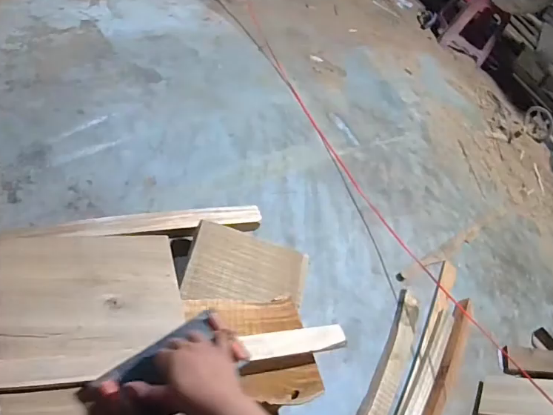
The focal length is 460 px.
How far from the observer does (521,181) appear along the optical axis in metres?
1.891

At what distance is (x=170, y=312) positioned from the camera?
0.673m

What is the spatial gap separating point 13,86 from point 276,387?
0.929 m

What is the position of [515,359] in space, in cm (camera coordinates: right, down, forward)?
(74.0, 41.0, 118.7)

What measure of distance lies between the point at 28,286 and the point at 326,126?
39.25 inches

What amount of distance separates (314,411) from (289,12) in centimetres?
153.3

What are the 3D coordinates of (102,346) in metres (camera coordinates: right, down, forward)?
(-0.245, 0.194, 0.594)

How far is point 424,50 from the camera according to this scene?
2.245 meters

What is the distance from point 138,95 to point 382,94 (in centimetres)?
93.5

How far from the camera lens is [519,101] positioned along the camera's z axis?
2803 millimetres

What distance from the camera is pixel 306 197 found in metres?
1.158

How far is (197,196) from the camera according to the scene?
1008mm

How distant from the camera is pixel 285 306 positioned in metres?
0.820

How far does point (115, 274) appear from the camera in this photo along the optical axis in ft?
2.174

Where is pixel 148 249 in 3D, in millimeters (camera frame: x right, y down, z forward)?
(-204, 66, 711)

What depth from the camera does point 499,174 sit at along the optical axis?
1825 millimetres
